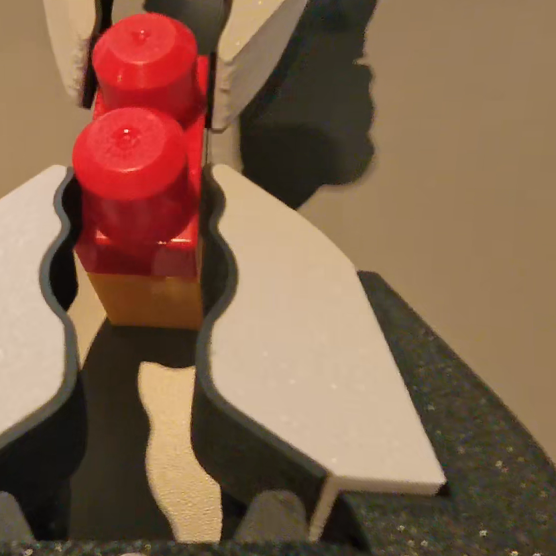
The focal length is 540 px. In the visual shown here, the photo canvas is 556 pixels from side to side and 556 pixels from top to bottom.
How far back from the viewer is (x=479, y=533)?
0.07 metres

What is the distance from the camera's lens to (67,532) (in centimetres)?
14.8

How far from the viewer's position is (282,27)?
14.2 centimetres

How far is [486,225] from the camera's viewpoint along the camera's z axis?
0.20 meters

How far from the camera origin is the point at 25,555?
49mm

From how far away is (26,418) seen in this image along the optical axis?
6.4 cm

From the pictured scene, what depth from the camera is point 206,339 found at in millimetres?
81

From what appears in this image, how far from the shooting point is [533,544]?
6.8 centimetres
